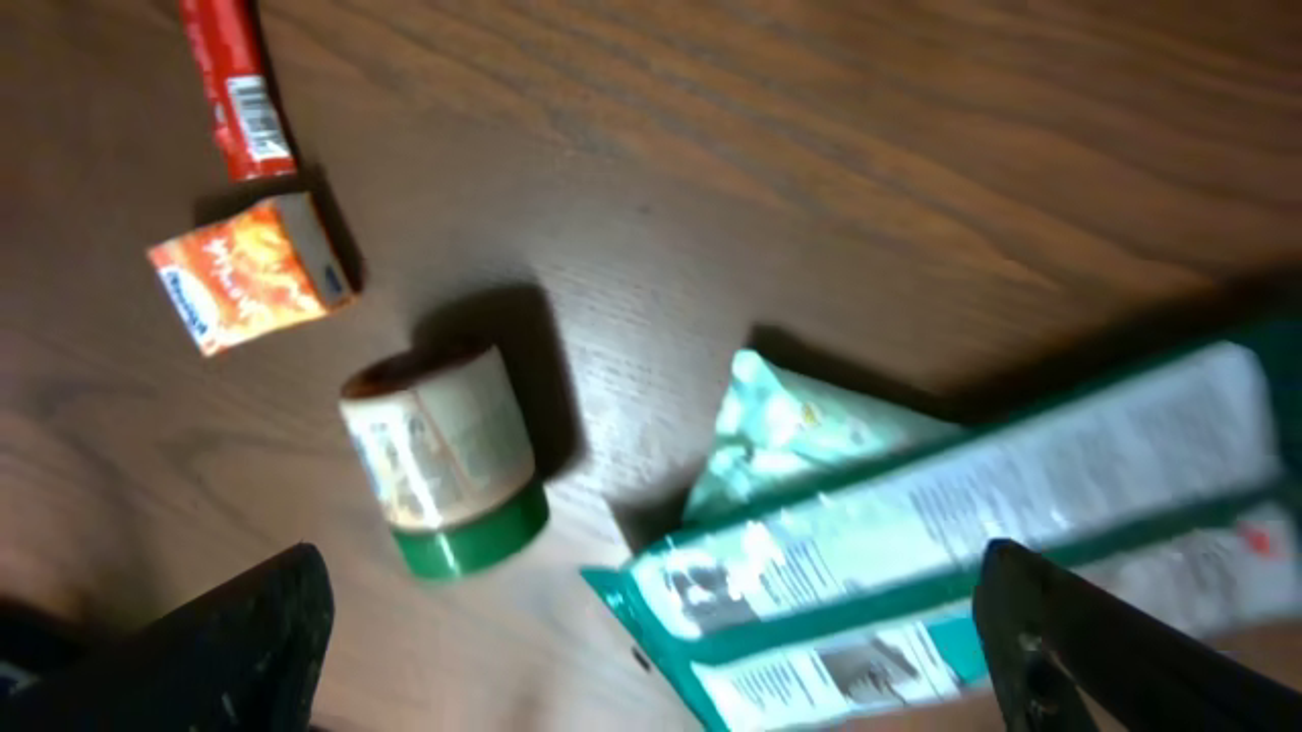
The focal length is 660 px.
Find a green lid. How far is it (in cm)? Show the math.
Pixel: (475, 539)
Opposite edges: (407, 562), (549, 510)
Size in pixels = sqrt((549 - 407)^2 + (562 - 510)^2) = 151 px
Physical size: about 6.0 cm
Depth = focal length * physical size / size in pixels = 660 * 6.0 / 151 = 26.2 cm
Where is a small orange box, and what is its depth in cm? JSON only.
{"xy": [251, 275], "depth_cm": 27.5}
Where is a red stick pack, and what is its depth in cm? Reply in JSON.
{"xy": [232, 86], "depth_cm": 27.1}
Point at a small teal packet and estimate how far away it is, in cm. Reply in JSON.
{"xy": [802, 440], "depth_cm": 26.0}
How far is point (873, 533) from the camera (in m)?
0.256
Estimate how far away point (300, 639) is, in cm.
9.2
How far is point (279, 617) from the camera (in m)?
0.088
